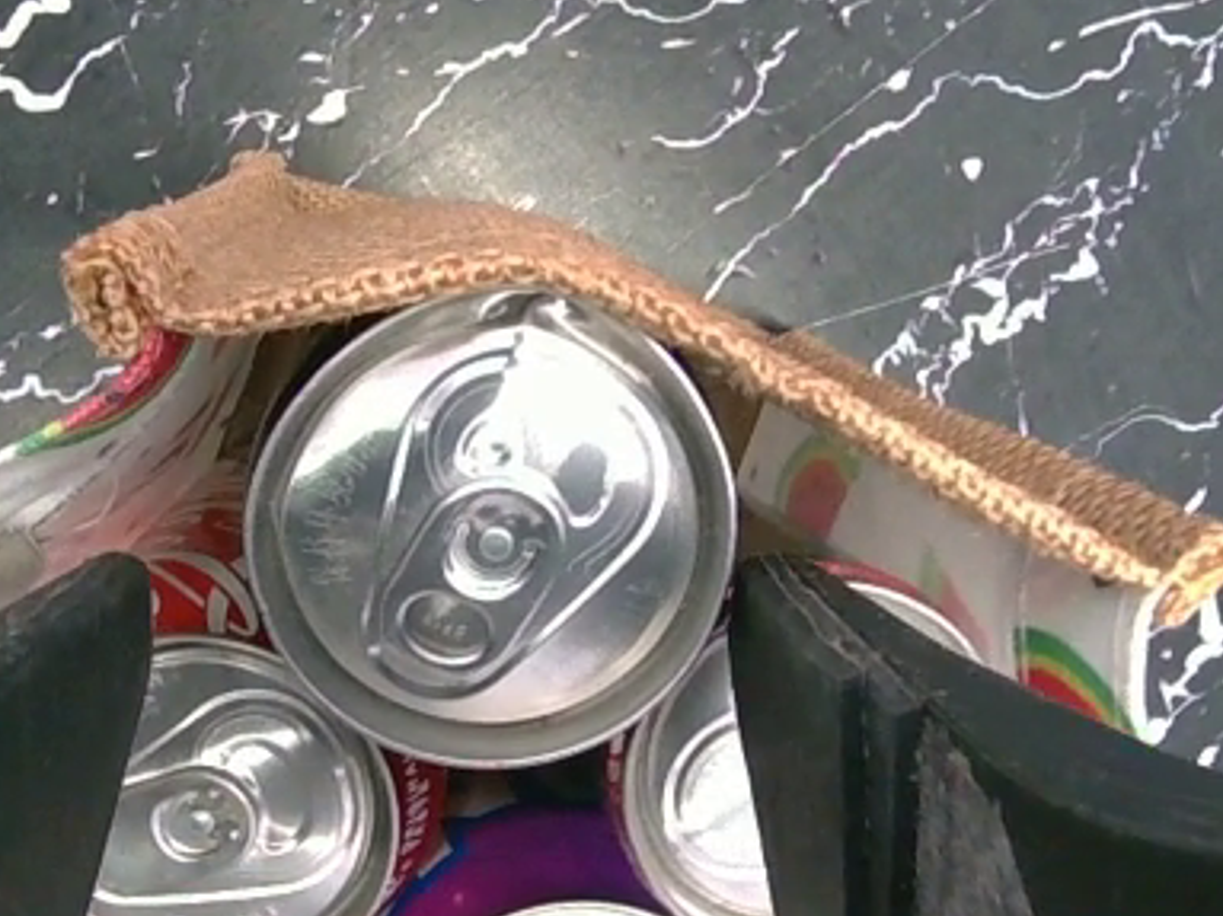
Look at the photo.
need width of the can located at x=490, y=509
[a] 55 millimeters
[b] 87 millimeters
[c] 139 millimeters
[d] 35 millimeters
a
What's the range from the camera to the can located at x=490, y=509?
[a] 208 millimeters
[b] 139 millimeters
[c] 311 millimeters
b
